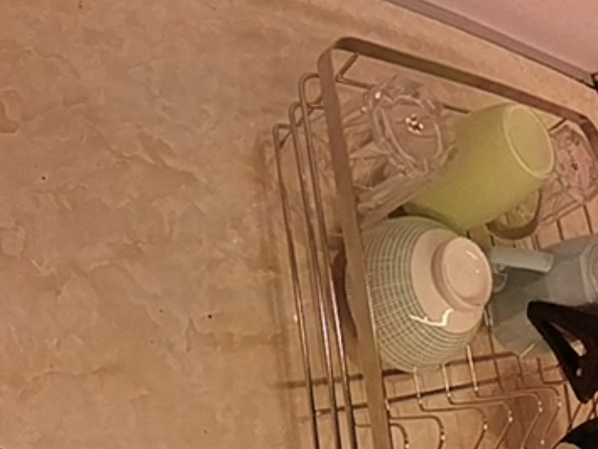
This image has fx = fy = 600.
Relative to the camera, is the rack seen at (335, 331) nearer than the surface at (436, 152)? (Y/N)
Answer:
N.
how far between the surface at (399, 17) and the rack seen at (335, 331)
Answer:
33.2 cm.
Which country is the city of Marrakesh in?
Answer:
Morocco
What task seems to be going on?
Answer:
The gripper seems to be placing dishes in a drying rack or taking them out.
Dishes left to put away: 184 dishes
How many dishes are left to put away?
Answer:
184 dishes
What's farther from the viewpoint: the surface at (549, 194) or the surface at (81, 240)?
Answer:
The surface at (549, 194).
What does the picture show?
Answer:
A wire dish rack holding an upturned bowl, a green cup, clear glassware and a light blue mug sits on a beige marbled surface, with part of a black gripper at the right edge.
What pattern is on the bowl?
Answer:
A fine grid of lines
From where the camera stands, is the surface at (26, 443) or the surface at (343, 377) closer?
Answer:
The surface at (26, 443).
